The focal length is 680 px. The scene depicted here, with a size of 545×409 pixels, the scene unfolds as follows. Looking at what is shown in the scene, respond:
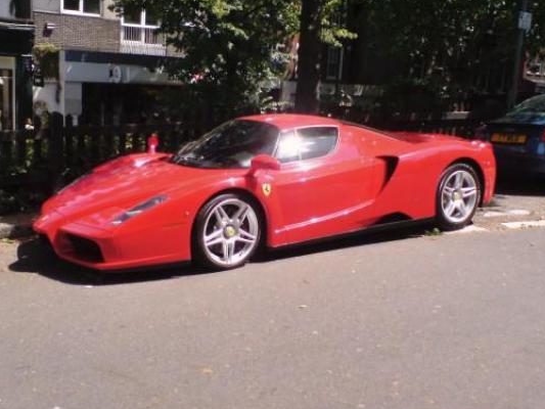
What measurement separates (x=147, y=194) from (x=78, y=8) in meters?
26.6

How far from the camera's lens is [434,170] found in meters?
7.07

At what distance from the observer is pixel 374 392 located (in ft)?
11.8

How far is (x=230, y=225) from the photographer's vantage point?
19.2 feet

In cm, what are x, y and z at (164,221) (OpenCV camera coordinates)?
(-87, 14, 547)

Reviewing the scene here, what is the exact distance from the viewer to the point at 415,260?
6.29 m

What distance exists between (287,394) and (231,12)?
11.1 metres

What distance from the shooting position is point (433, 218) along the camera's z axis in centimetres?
719

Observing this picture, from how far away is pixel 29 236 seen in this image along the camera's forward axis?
7.15 metres

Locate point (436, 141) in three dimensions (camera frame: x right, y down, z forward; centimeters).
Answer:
(178, -69, 739)

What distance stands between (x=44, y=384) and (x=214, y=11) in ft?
32.7

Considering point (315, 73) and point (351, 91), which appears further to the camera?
point (351, 91)

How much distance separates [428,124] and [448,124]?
0.52 m

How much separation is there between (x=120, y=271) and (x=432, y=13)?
1617cm

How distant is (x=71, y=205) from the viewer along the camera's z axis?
19.2 feet

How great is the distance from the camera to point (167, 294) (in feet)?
17.1

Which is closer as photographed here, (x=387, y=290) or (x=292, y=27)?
(x=387, y=290)

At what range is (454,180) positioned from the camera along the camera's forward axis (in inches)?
290

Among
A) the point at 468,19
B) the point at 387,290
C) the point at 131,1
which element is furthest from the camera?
the point at 468,19

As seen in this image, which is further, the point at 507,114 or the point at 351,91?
the point at 351,91

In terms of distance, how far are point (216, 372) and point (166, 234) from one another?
1.89 m

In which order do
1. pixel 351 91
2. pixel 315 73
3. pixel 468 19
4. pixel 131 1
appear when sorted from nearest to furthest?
1. pixel 315 73
2. pixel 131 1
3. pixel 468 19
4. pixel 351 91

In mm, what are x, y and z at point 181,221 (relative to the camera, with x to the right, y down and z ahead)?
(-744, 138, 5556)
